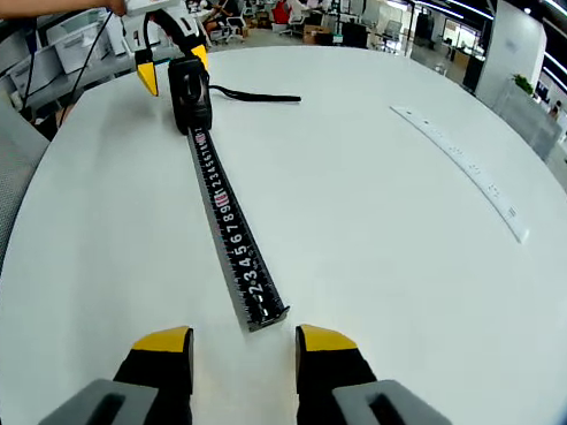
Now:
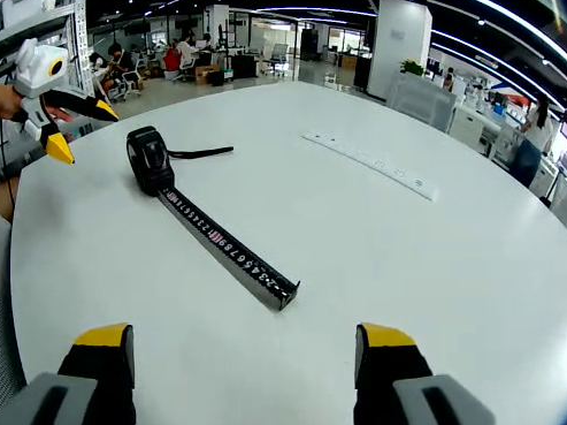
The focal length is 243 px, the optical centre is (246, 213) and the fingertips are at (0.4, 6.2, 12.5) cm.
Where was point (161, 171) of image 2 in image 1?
[196, 106]
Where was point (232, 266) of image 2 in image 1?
[220, 245]
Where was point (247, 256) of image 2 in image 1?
[245, 238]
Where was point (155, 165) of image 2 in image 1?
[188, 98]
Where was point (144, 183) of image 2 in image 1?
[177, 118]
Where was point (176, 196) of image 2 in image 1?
[205, 138]
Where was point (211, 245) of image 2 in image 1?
[210, 209]
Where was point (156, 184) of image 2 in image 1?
[190, 122]
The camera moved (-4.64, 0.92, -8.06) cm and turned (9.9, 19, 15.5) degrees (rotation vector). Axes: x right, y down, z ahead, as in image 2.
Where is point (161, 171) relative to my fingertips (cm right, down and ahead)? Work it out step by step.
Same point in image 1: (196, 106)
Lens distortion: small
With the camera's turn undone = (196, 106) rotated by (-9.9, -19, -15.5) degrees = (84, 171)
Parallax in x = 84 − 161 = -77 px
Pixels from centre = 84 − 246 = -162 px
Depth = (focal length × move right − pixels from centre × move ahead) ÷ parallax = (243 × (-4.64) − (-162) × (-8.06)) ÷ (-77) = (-1127.52 − 1305.72) ÷ (-77) = -2433.24 ÷ (-77) = 31.6 cm
Right of the camera ≈ -11.7 cm
Down from the camera ≈ -5.8 cm
Offset = (right, down, depth) − fingertips = (-11.7, -5.8, 31.6) − (0.4, 6.2, 12.5) = (-12.1, -12.0, 19.1) cm
Between the fingers? no
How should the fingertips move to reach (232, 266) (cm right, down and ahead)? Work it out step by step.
Same point in image 1: (220, 245)
Lens distortion: small
With the camera's turn undone = (220, 245) rotated by (-9.9, -19, -15.5) degrees = (147, 313)
Parallax in x = 147 − 232 = -85 px
Pixels from centre = 147 − 246 = -99 px
Depth = (focal length × move right − pixels from centre × move ahead) ÷ parallax = (243 × (-4.64) − (-99) × (-8.06)) ÷ (-85) = (-1127.52 − 797.94) ÷ (-85) = -1925.46 ÷ (-85) = 22.7 cm
Right of the camera = (x − centre x) × depth ÷ focal length = (232 − 246) × 22.7 ÷ 243 = -1.3 cm
Down from the camera = (y − centre y) × depth ÷ focal length = (266 − 213) × 22.7 ÷ 243 = 5.0 cm
Offset = (right, down, depth) − fingertips = (-1.3, 5.0, 22.7) − (0.4, 6.2, 12.5) = (-1.7, -1.2, 10.2) cm
Between the fingers? no
